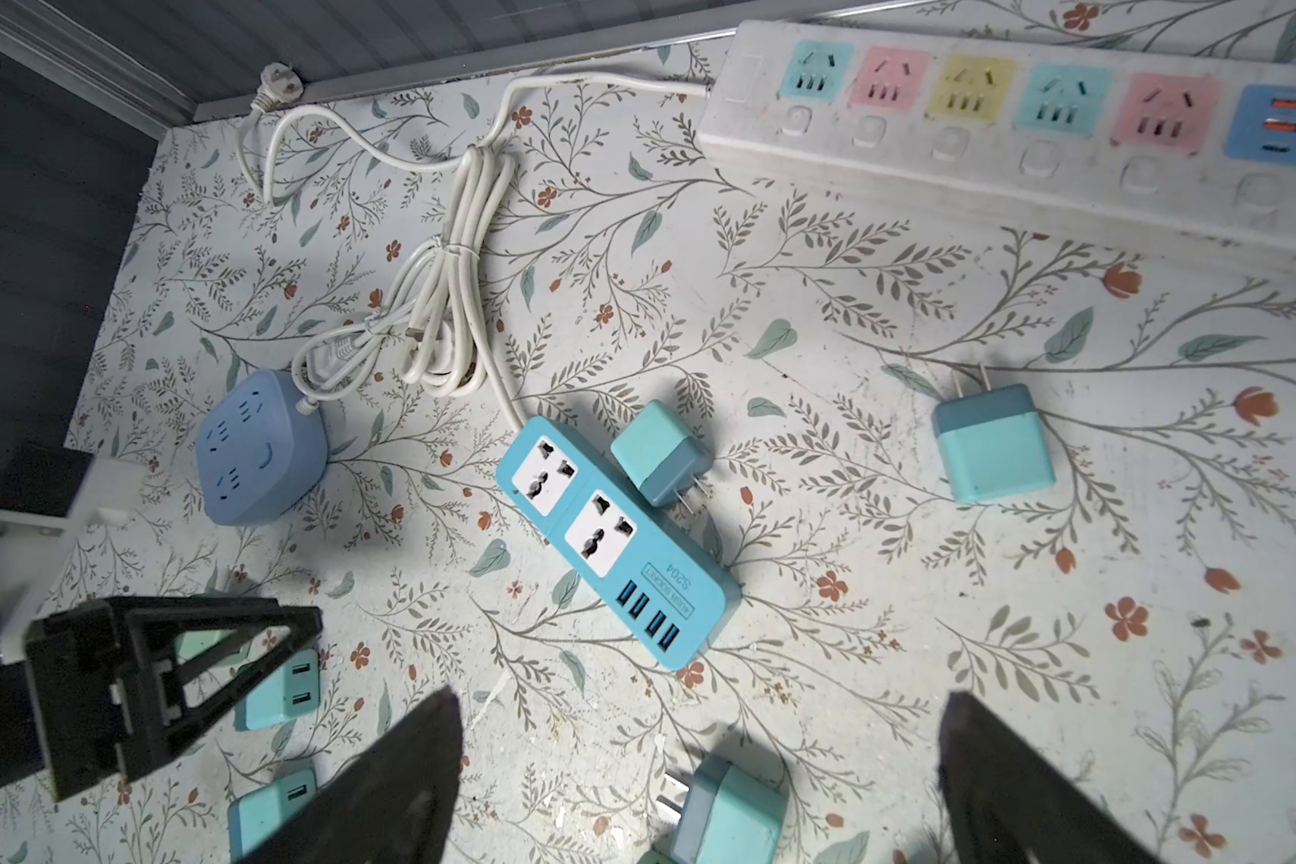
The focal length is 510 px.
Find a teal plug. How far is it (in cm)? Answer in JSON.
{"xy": [260, 811], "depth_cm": 32.7}
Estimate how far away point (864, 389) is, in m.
0.281
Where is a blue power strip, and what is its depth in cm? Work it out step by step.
Pixel: (664, 586)
Endpoints: (515, 439), (713, 637)
Size in pixels = √((713 − 515)² + (637 − 439)²) = 280 px
True size ≈ 15.9 cm
Depth = focal length × true size / size in pixels = 510 × 15.9 / 280 = 29.0 cm
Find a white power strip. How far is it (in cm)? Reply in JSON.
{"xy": [1195, 160], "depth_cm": 22.4}
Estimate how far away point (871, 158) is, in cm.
27.2
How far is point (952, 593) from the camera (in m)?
0.250
